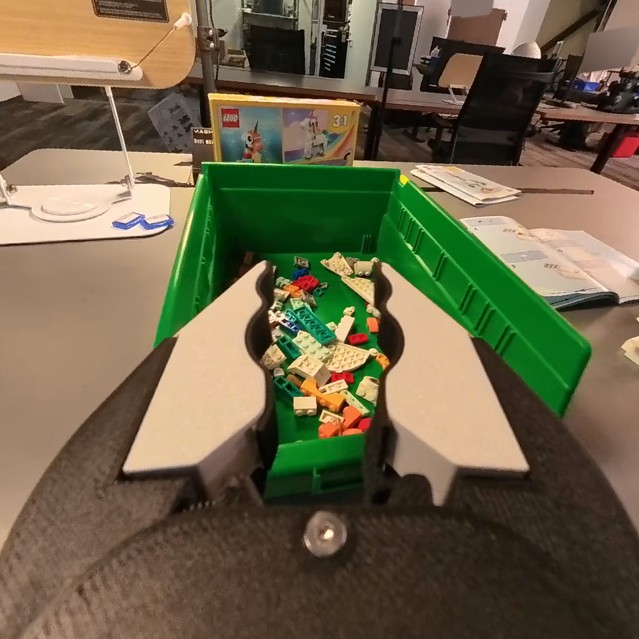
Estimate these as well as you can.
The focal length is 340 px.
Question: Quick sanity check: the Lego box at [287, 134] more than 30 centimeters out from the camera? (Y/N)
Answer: Y

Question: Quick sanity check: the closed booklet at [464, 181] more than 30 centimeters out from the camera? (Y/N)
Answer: Y

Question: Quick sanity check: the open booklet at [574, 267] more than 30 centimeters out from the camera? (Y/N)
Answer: Y

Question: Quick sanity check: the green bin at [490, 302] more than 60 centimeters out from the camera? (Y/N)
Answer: N

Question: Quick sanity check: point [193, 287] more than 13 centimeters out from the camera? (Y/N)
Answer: Y

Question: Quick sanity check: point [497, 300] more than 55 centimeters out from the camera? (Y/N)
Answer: N

